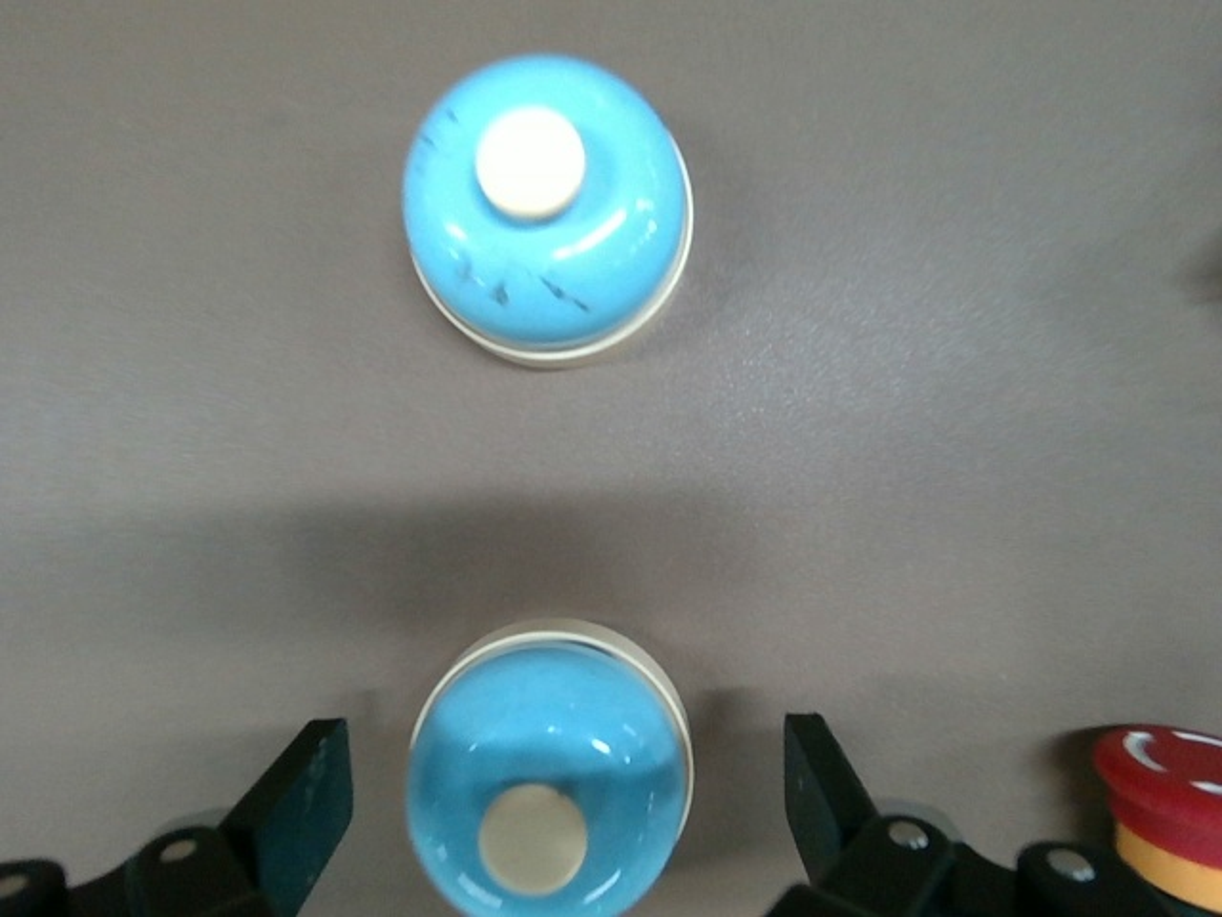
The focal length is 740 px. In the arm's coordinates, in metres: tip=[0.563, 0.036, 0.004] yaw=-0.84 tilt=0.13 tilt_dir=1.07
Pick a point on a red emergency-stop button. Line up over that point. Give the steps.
Red emergency-stop button: at (1161, 788)
Where the gripper would land: (566, 730)
Offset right in the picture ≈ 0.121 m
Offset up in the picture ≈ -0.007 m
Picture right, in the arm's axes = (cos(yaw), sin(yaw)) = (cos(-0.84), sin(-0.84)) = (0.667, -0.745)
Picture up, in the arm's axes = (-sin(yaw), cos(yaw)) = (0.745, 0.667)
Move = offset right × picture right + offset up × picture up = 0.121 × (0.667, -0.745) + (-0.007) × (0.745, 0.667) = (0.075, -0.095) m
New position = tip + move = (0.563, 0.036) + (0.075, -0.095) = (0.638, -0.059) m
Length of the move = √(0.075² + (-0.095)²) = 0.121 m
Lined up before moving (within 0.02 m)? 0.121 ≥ 0.02, so no
